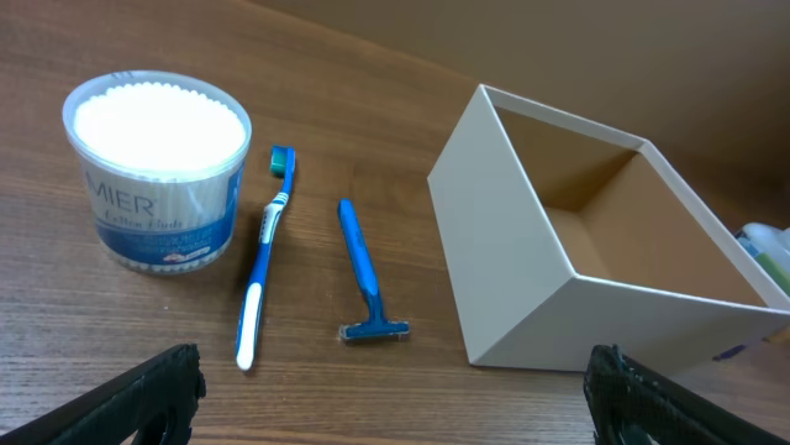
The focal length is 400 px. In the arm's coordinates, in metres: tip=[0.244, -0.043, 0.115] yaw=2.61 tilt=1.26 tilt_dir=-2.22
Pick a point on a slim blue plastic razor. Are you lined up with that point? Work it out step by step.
Slim blue plastic razor: at (359, 265)
Where the gripper would land if lowered straight down: below the image
Offset right in the image ~ 0.018 m
Offset up in the image ~ 0.128 m
Image right, in the arm's axes = (cos(yaw), sin(yaw)) = (cos(2.61), sin(2.61)) = (-0.862, 0.507)
Image up, in the arm's axes = (-sin(yaw), cos(yaw)) = (-0.507, -0.862)
Move = offset right * image right + offset up * image up = 0.018 * (-0.862, 0.507) + 0.128 * (-0.507, -0.862) = (-0.080, -0.101) m
Goal = tip + move = (0.244, -0.043) + (-0.080, -0.101) = (0.164, -0.144) m
Length of the move = sqrt((-0.080)**2 + (-0.101)**2) = 0.129 m
Lined up (within 0.02 m)? 0.129 >= 0.02, so no
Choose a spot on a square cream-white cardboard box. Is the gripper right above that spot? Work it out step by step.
Square cream-white cardboard box: at (519, 272)
Where the gripper would land if lowered straight down: below the image
Offset right in the image ~ 0.095 m
Offset up in the image ~ 0.099 m
Image right, in the arm's axes = (cos(yaw), sin(yaw)) = (cos(2.61), sin(2.61)) = (-0.862, 0.507)
Image up, in the arm's axes = (-sin(yaw), cos(yaw)) = (-0.507, -0.862)
Move = offset right * image right + offset up * image up = 0.095 * (-0.862, 0.507) + 0.099 * (-0.507, -0.862) = (-0.132, -0.037) m
Goal = tip + move = (0.244, -0.043) + (-0.132, -0.037) = (0.112, -0.080) m
Length of the move = sqrt((-0.132)**2 + (-0.037)**2) = 0.137 m
Lined up (within 0.02 m)? 0.137 >= 0.02, so no
